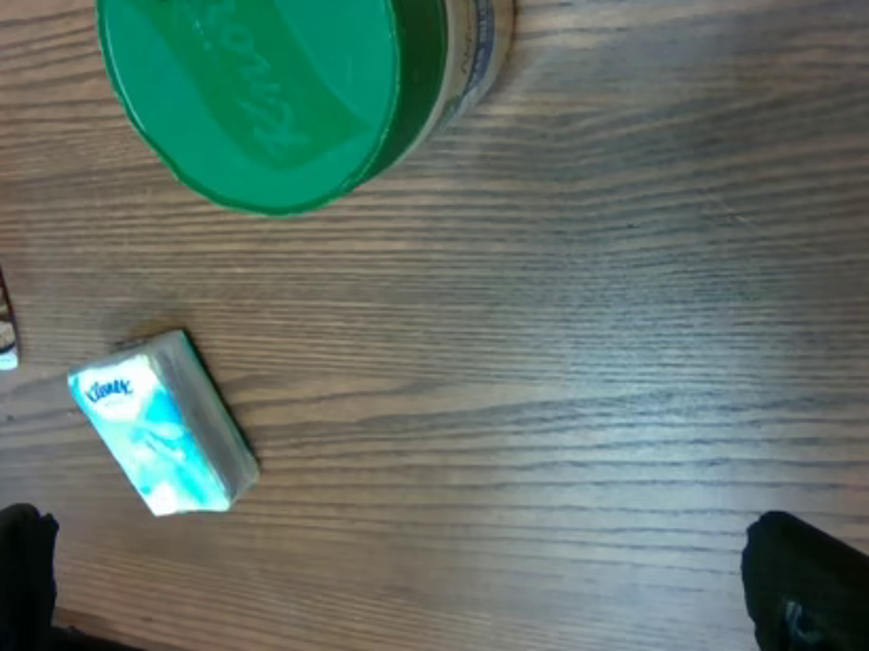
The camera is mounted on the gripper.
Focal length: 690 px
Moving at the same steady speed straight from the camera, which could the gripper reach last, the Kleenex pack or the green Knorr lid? the Kleenex pack
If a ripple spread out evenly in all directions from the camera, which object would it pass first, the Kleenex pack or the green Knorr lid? the green Knorr lid
